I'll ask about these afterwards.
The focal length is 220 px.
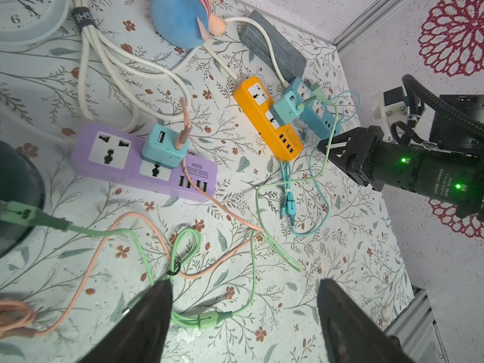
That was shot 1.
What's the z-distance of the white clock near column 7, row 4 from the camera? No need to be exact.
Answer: 0.19 meters
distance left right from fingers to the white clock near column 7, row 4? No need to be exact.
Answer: left by 0.22 meters
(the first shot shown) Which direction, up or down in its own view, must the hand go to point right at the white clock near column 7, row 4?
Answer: up
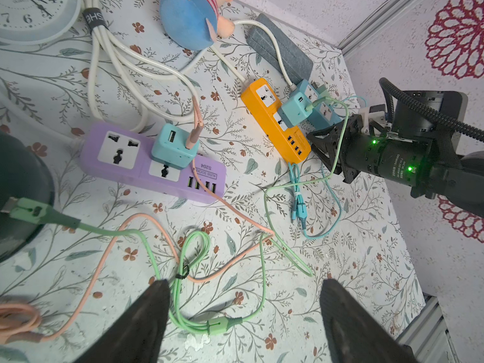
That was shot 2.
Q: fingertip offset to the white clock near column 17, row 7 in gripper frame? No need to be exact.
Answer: left by 0.21 meters, then up by 0.12 meters, then forward by 0.17 meters
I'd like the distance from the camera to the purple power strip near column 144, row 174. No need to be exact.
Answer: 0.23 meters
